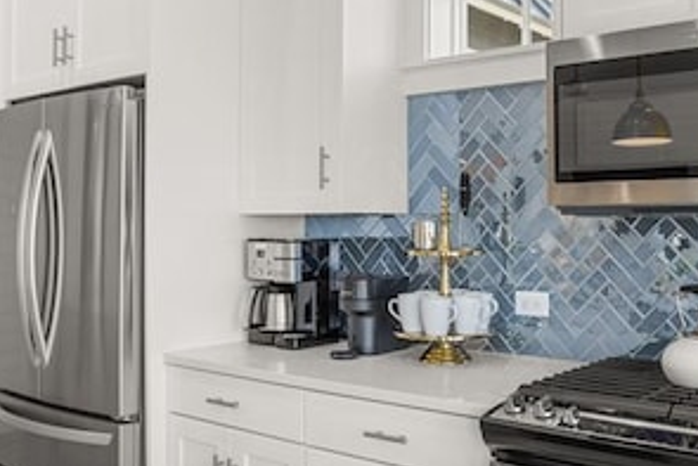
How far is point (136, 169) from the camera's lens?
2732 mm

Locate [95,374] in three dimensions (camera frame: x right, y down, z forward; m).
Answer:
(-0.81, 0.46, 2.79)

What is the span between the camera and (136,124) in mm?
2738

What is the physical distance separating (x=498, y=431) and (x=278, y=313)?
1.23 m

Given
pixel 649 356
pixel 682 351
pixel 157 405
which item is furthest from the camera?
pixel 157 405

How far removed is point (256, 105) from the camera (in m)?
2.99

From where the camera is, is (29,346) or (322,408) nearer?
(322,408)

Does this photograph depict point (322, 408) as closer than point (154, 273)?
Yes

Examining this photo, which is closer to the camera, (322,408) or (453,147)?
(322,408)

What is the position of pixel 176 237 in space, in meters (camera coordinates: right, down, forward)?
(-0.56, 0.02, 2.82)

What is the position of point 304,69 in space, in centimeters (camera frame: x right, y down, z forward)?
(-15, -56, 284)

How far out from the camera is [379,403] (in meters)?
2.11

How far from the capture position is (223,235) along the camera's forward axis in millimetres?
2975

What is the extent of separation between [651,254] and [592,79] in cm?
58

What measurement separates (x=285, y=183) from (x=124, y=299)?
644 mm

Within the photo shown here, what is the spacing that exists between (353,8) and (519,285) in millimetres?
1059

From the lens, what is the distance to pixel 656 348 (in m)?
2.23

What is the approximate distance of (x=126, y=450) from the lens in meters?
2.72

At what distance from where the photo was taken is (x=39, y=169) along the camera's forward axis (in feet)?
9.97

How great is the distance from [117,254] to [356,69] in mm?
969

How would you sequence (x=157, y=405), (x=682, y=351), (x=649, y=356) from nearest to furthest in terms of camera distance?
1. (x=682, y=351)
2. (x=649, y=356)
3. (x=157, y=405)

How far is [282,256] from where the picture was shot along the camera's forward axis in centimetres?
290

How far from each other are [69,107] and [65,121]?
0.05 m
